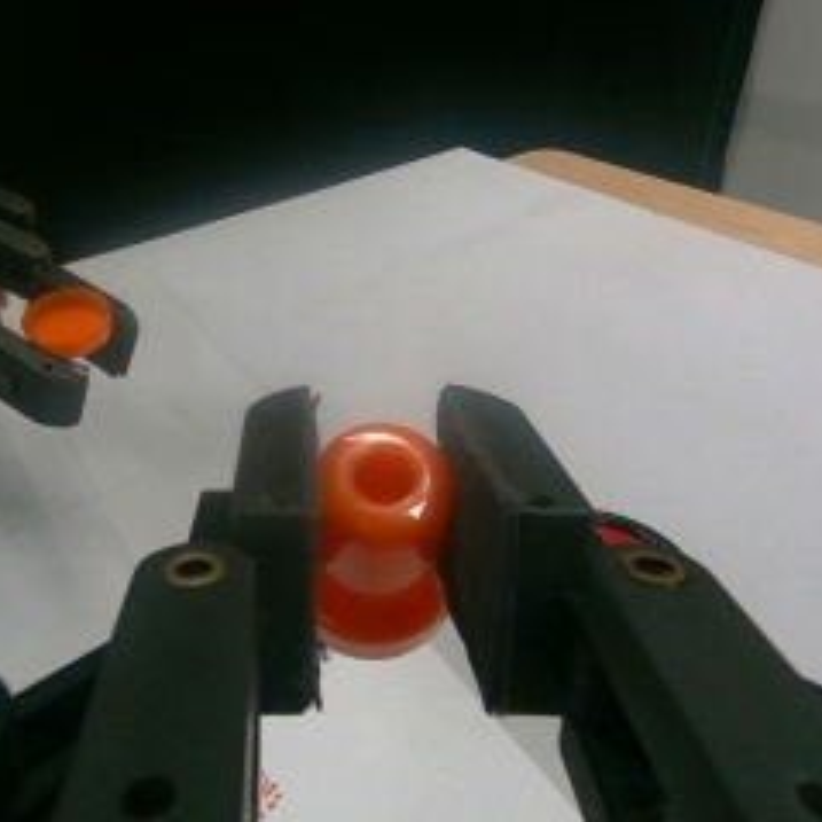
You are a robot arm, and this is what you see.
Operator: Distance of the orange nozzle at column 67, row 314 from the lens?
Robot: Around 0.226m
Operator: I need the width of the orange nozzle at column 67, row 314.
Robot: Around 0.026m
